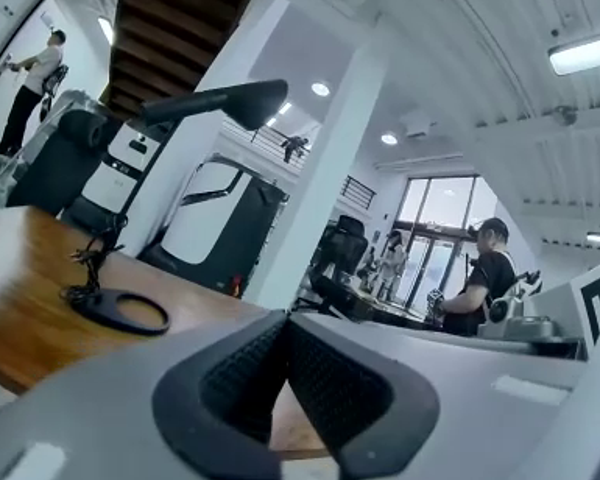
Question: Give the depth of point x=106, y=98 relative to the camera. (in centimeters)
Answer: Approx. 221.7 cm.

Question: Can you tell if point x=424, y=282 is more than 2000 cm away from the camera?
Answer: No.

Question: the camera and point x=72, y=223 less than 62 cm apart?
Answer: No.

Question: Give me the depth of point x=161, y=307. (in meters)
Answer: Approx. 0.512 m.

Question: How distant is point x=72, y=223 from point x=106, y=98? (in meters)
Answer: Approx. 2.055 m.

